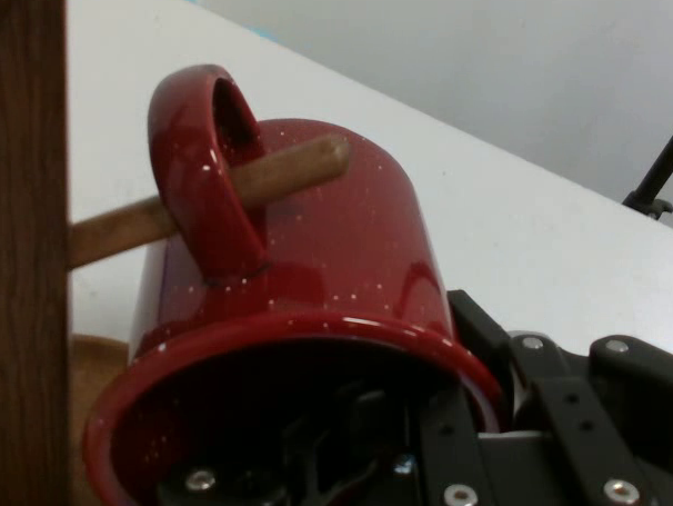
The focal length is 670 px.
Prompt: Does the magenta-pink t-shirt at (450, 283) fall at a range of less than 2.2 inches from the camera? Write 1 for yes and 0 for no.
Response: not in the image

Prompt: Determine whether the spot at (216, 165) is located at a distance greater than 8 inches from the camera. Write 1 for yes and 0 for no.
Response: 0

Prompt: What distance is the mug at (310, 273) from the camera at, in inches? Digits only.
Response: 5.3

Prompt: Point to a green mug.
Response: not in this picture

